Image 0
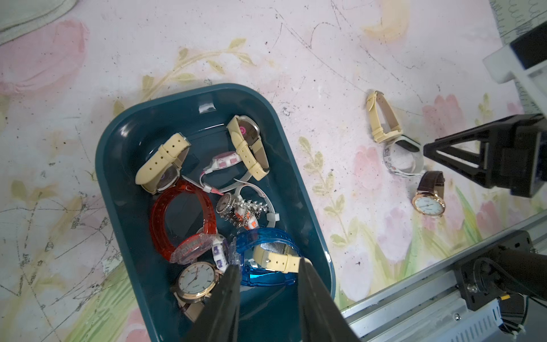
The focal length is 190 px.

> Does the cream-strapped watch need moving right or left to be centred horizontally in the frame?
Left.
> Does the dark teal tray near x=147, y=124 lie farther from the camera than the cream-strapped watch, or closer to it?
Closer.
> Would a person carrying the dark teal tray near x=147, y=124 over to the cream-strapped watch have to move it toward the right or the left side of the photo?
Right.
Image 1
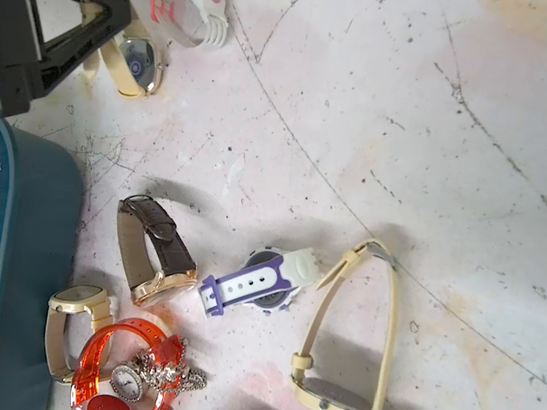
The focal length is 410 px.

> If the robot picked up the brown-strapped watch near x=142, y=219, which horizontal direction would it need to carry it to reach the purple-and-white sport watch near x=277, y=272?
Right.
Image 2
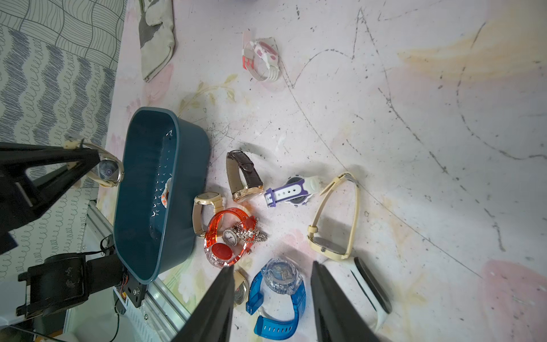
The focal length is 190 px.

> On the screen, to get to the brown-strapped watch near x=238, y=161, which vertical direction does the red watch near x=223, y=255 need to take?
Up.
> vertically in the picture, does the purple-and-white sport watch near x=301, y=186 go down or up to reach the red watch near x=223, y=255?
Down.
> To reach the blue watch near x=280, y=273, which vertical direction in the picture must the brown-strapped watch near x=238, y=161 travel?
Down.
